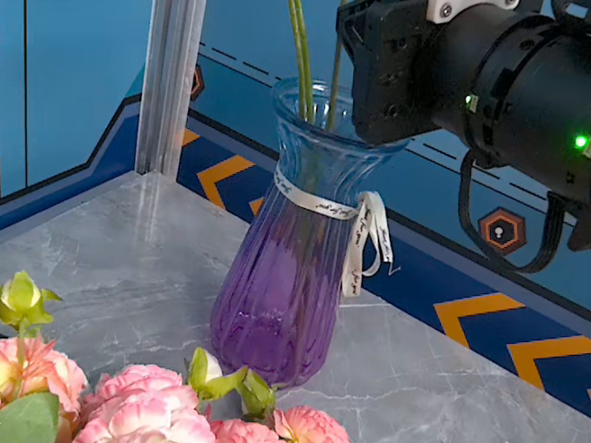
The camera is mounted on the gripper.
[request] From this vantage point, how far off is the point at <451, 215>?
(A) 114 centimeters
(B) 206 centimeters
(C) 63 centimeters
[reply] (C)
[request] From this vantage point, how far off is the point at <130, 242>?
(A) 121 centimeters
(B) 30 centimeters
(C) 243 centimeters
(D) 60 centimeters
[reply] (D)
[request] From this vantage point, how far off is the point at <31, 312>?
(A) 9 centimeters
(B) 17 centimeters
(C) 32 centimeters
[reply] (C)
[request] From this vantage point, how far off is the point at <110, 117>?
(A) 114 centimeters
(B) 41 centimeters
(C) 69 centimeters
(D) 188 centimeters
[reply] (C)
